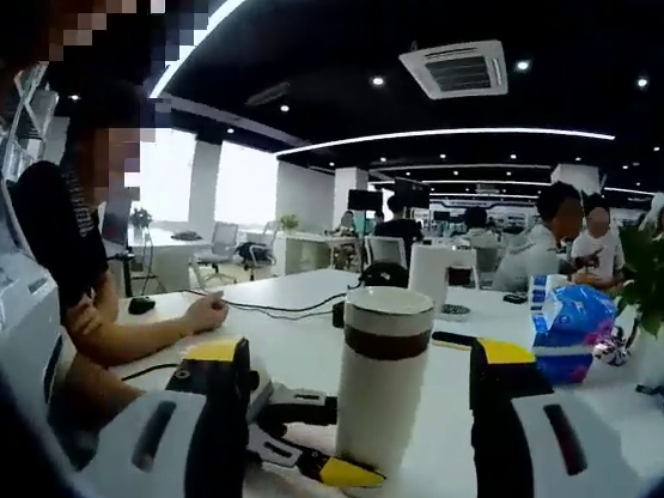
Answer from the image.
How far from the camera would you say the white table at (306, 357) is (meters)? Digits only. 0.5
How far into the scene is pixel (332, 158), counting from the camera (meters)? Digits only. 6.1
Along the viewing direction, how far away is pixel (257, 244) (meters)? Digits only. 3.1
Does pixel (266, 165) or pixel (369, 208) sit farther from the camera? pixel (266, 165)
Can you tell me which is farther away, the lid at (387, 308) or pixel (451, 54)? pixel (451, 54)
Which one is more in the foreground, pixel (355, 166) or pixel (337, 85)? pixel (337, 85)
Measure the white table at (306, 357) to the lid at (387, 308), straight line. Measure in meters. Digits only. 0.4
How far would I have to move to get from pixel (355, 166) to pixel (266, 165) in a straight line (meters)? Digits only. 2.3
